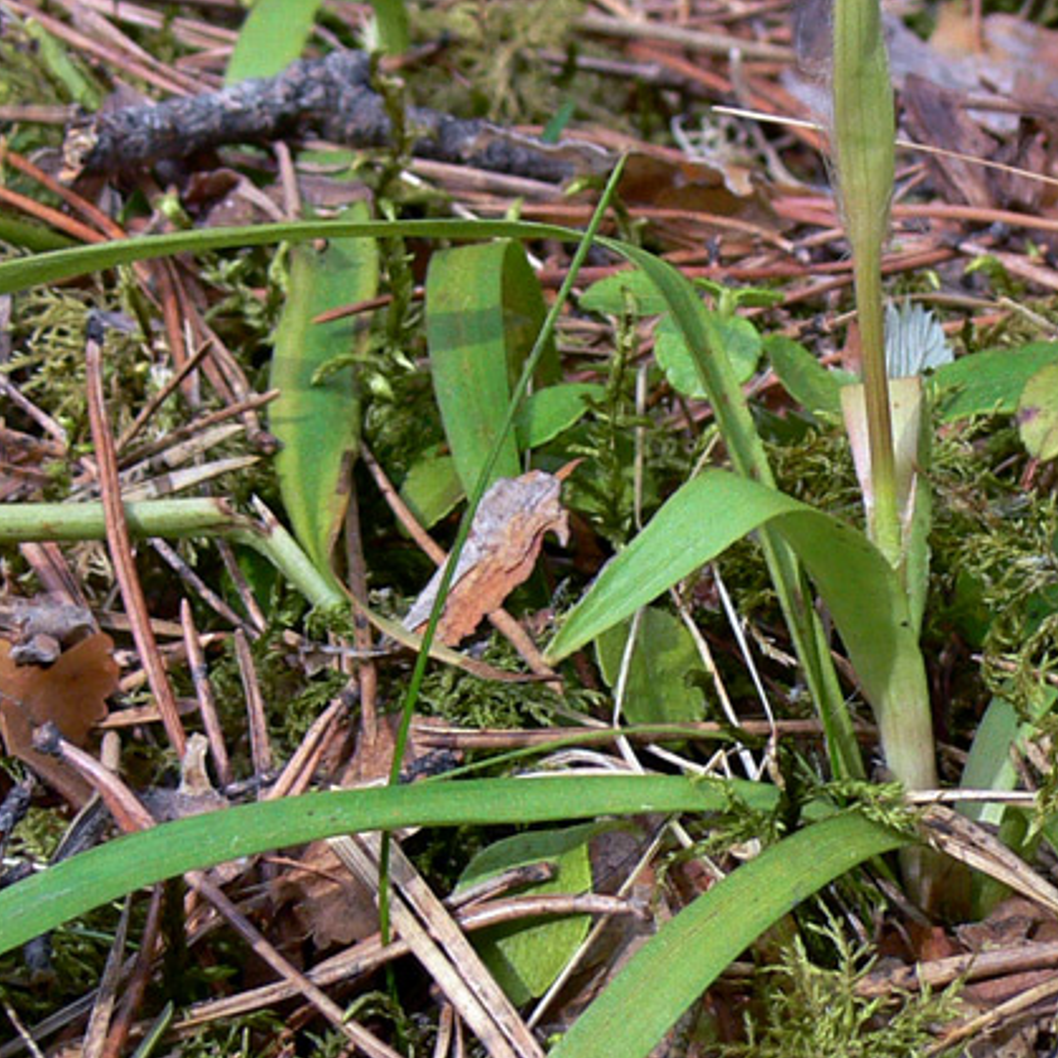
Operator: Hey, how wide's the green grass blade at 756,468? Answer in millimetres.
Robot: 5 mm
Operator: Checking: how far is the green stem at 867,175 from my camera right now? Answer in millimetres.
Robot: 199 mm
